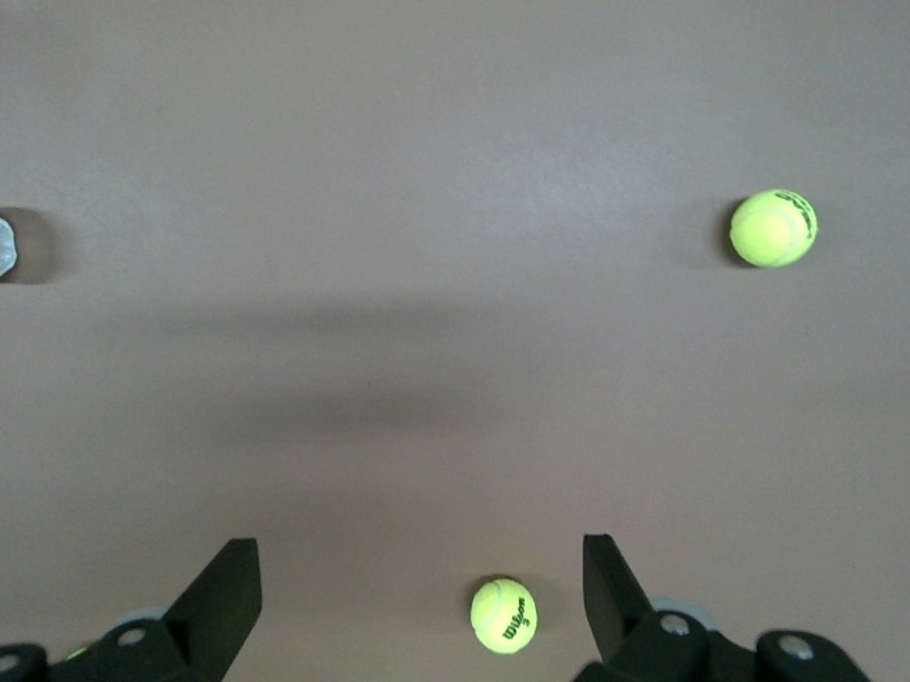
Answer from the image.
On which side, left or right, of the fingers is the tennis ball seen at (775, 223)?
Right.
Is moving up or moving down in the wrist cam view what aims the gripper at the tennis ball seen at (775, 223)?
Up.
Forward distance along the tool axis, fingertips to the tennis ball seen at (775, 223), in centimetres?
Around 30.3 centimeters.
